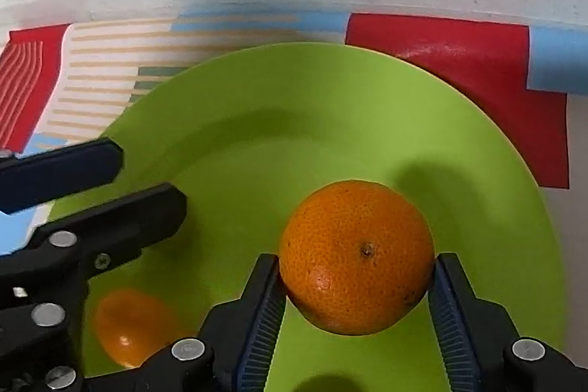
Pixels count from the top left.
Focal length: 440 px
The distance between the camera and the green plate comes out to 19 cm.
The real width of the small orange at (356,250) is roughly 4 cm.
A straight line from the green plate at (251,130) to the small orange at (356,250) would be 11 cm long.
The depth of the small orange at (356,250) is 10 cm.
